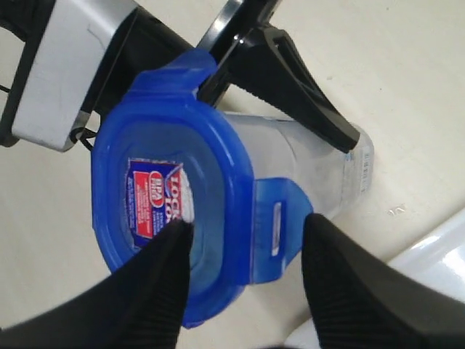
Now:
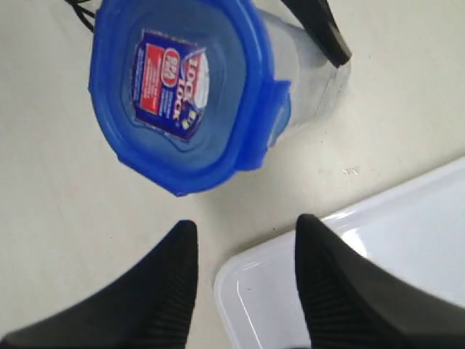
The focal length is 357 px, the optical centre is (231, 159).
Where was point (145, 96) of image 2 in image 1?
[140, 221]
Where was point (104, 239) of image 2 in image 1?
hidden
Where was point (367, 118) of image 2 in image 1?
[406, 152]
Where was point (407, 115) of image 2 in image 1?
[451, 140]
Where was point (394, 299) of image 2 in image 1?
on the gripper
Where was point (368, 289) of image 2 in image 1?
on the gripper
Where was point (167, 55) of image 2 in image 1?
[152, 178]
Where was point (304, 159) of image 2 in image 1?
[347, 208]
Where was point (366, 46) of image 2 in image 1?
[386, 77]
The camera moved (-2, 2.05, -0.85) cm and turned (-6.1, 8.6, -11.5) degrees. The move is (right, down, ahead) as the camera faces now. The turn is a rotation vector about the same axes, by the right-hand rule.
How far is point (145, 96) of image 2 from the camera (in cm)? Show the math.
In image 1: (140, 221)
Lens distortion: small
Corrected for the turn = (140, 221) rotated by (6.1, -8.6, 11.5) degrees = (74, 159)
Parallax in x = 74 − 145 = -71 px
Pixels from centre = 74 − 231 = -157 px
Depth = (focal length × move right − pixels from centre × move ahead) ÷ parallax = (357 × (-2) − (-157) × (-0.85)) ÷ (-71) = (-714 − 133.45) ÷ (-71) = -847.45 ÷ (-71) = 11.9 cm
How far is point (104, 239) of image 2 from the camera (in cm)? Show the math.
In image 1: hidden, so can't triangulate
Depth by eye ≈ 31.6 cm
